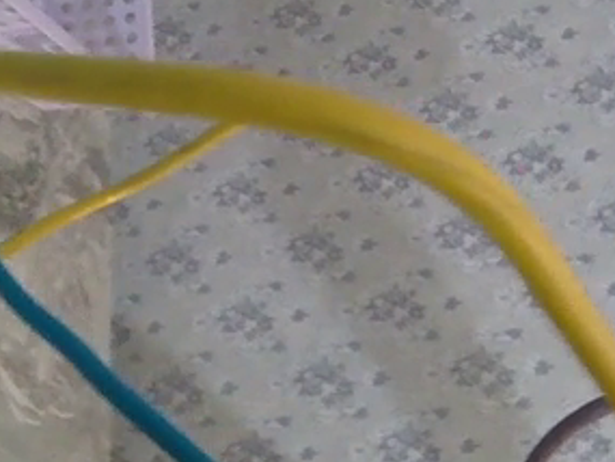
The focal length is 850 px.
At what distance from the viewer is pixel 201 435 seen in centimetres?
72.3

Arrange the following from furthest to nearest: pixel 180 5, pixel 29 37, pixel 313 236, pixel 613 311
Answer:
1. pixel 180 5
2. pixel 313 236
3. pixel 613 311
4. pixel 29 37

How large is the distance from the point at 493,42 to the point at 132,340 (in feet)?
1.386

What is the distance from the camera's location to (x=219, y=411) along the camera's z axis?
28.65 inches

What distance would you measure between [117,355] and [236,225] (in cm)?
15.8

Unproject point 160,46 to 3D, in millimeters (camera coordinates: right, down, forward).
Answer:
(-147, -184, 829)

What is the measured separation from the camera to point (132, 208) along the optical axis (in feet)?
2.586

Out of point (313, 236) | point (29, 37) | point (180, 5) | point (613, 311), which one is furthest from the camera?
point (180, 5)

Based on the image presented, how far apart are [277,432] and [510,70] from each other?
0.379 meters

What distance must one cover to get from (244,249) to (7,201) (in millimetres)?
284

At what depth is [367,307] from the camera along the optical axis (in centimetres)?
73.6

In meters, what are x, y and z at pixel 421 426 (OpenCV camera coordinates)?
(0.091, 0.158, 0.703)

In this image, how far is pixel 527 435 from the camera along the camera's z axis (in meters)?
0.692

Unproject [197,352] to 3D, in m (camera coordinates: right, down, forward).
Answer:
(-0.098, 0.107, 0.744)

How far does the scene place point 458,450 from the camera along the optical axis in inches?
27.39

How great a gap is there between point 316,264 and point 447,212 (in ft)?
0.400

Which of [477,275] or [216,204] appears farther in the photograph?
[216,204]

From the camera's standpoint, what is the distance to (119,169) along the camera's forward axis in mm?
789

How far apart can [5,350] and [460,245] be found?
15.73 inches

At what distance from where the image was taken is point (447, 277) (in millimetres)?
733

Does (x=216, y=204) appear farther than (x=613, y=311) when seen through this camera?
Yes

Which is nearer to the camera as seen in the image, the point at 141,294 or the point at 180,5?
the point at 141,294

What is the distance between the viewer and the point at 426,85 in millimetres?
781
